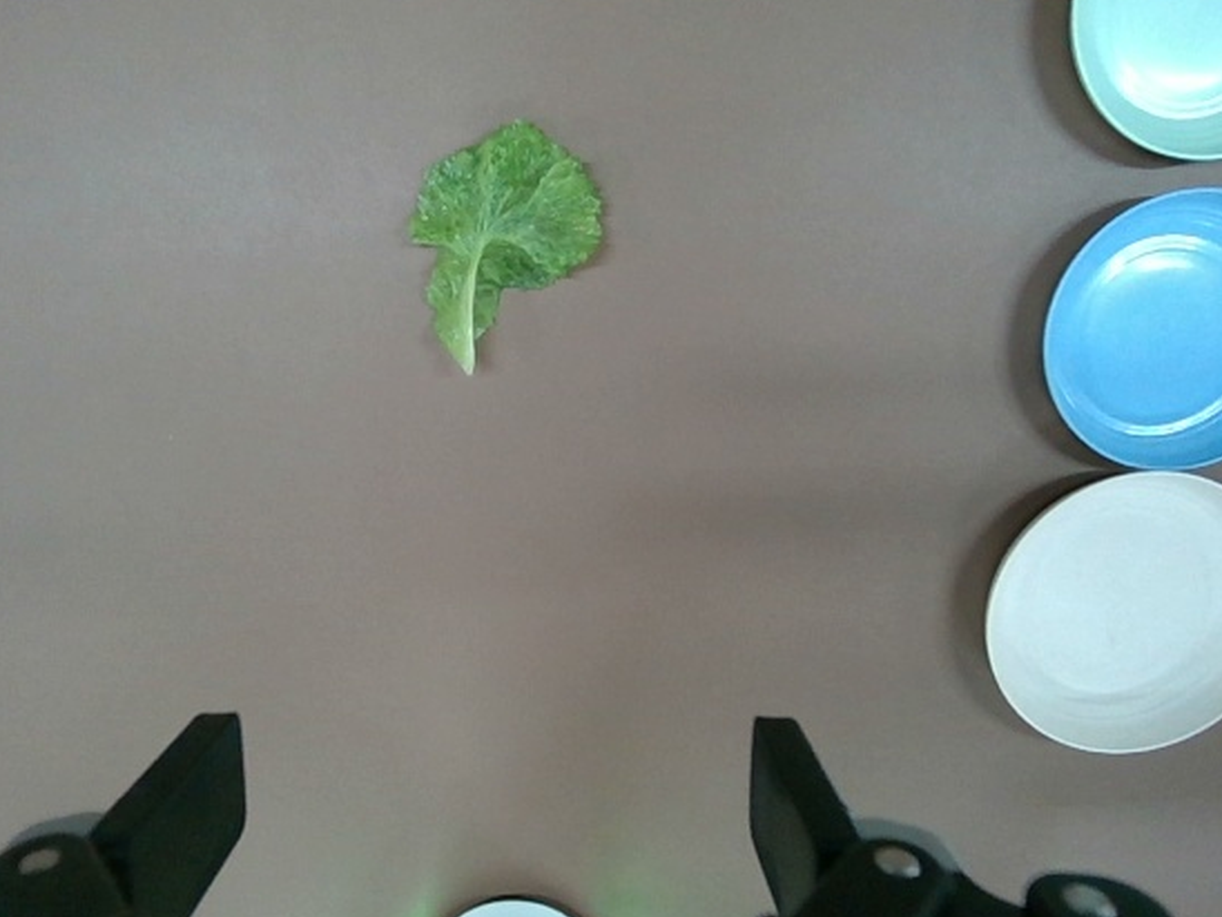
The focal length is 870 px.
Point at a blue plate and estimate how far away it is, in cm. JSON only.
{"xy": [1151, 329], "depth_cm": 61.3}
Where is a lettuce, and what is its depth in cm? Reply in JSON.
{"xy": [511, 208], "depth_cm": 59.3}
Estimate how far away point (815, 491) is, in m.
0.651
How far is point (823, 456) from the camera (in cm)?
64.6
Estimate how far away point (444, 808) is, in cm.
70.4
